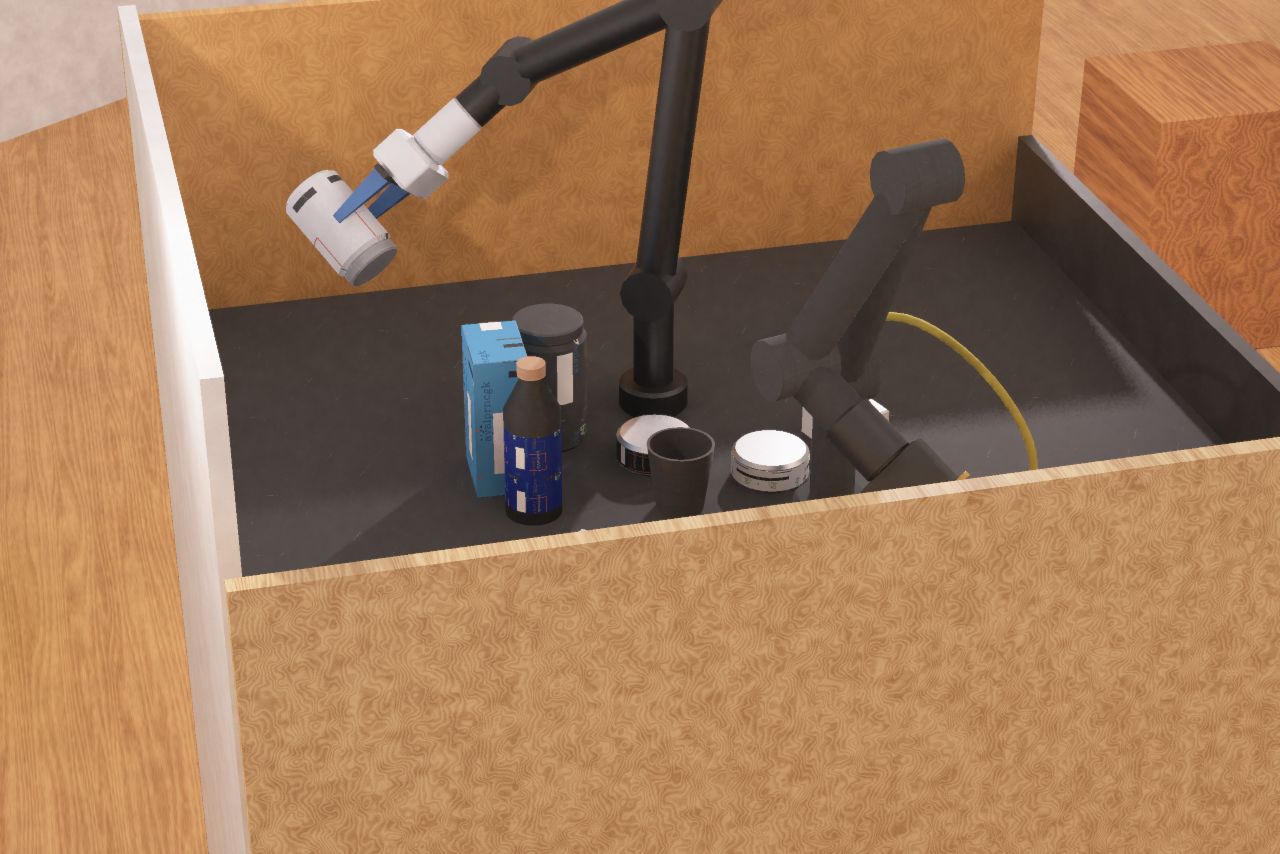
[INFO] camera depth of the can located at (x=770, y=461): 2.62 meters
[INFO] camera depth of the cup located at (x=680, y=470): 2.54 meters
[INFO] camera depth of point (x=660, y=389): 2.76 meters
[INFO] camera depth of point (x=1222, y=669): 2.34 meters
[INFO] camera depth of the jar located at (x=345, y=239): 2.76 meters
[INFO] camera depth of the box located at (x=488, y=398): 2.56 meters
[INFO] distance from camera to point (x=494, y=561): 2.06 meters
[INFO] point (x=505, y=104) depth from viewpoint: 2.76 meters
